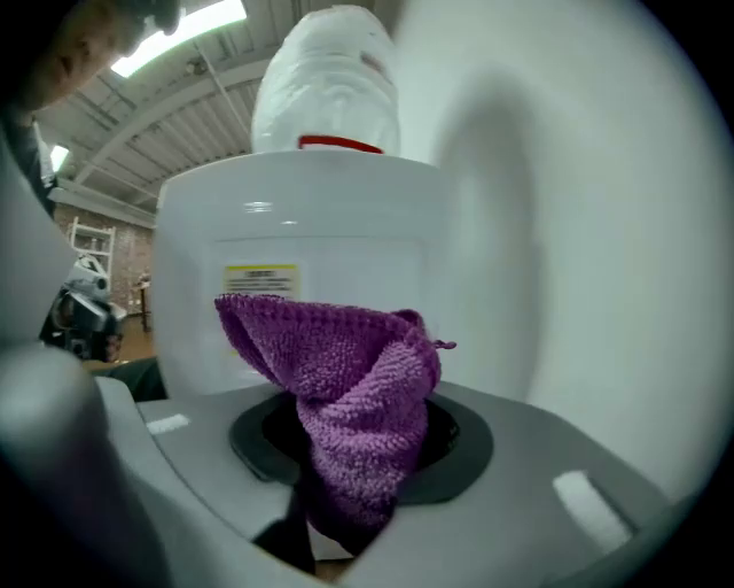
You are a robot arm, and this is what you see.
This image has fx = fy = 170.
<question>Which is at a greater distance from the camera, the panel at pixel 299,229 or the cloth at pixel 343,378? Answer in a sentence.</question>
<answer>Comparing the panel at pixel 299,229 with the cloth at pixel 343,378, the object at greater depth is the panel.</answer>
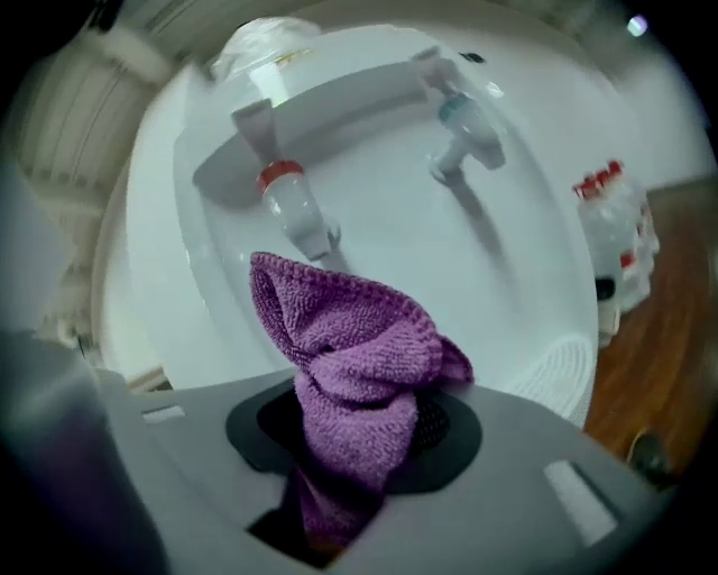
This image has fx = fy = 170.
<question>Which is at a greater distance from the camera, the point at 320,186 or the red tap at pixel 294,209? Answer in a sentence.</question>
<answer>Comparing the point at 320,186 with the red tap at pixel 294,209, the object at greater depth is the point at 320,186.</answer>
